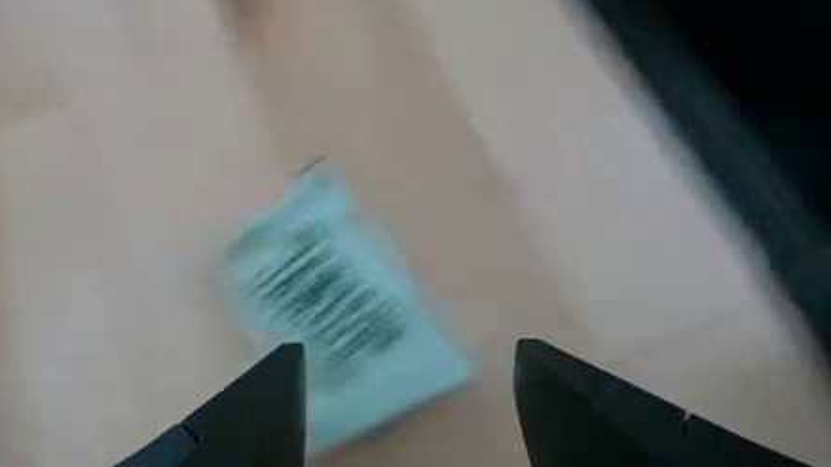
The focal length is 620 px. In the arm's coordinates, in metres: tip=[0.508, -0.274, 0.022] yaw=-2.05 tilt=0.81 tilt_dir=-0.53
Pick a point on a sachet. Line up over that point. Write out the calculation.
Sachet: at (342, 308)
Where the gripper would land: (403, 370)
Gap right in the picture ~ -0.011 m
Gap up in the picture ~ 0.011 m
Picture right, in the arm's axes = (cos(yaw), sin(yaw)) = (cos(-2.05), sin(-2.05)) = (-0.461, -0.887)
Picture up, in the arm's axes = (-sin(yaw), cos(yaw)) = (0.887, -0.461)
Move = gap right * picture right + gap up * picture up = -0.011 * (-0.461, -0.887) + 0.011 * (0.887, -0.461) = (0.015, 0.005) m
New position = tip + move = (0.508, -0.274) + (0.015, 0.005) = (0.523, -0.269) m
Length of the move = sqrt(0.015**2 + 0.005**2) = 0.016 m
Lined up before moving (within 0.02 m)? 0.016 < 0.02, so yes
